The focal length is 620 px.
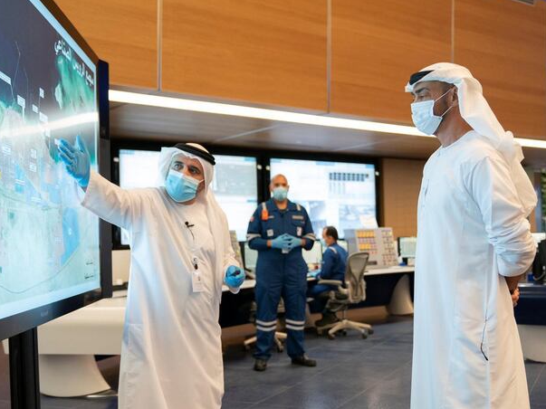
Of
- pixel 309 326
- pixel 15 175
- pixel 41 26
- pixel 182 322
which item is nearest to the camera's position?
pixel 15 175

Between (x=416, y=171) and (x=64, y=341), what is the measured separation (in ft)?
20.5

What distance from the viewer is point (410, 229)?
360 inches

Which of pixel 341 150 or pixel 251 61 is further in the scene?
pixel 341 150

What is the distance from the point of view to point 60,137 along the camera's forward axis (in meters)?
1.75

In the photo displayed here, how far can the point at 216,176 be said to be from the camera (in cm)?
732

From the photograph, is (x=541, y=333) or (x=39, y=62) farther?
(x=541, y=333)

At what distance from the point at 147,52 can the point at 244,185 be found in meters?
3.20

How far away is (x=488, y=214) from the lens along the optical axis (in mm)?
2103

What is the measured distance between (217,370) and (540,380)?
3.18 m

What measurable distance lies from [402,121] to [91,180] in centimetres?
467

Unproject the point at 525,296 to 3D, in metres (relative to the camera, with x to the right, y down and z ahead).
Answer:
(2.15, 0.78, 5.38)

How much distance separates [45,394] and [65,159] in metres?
3.31

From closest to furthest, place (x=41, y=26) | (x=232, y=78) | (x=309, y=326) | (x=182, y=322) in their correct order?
1. (x=41, y=26)
2. (x=182, y=322)
3. (x=232, y=78)
4. (x=309, y=326)

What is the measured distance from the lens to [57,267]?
173 cm

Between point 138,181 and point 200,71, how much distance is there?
2.15 m

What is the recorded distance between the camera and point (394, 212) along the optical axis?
29.5ft

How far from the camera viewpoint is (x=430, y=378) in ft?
7.34

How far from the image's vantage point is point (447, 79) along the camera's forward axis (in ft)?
7.71

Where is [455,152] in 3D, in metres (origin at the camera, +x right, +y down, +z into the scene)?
(0.66, -0.19, 2.28)

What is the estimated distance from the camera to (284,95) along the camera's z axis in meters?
5.37

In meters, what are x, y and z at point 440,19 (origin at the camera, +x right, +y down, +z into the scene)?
(1.76, -1.95, 6.64)

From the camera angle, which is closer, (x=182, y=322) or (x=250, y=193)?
(x=182, y=322)
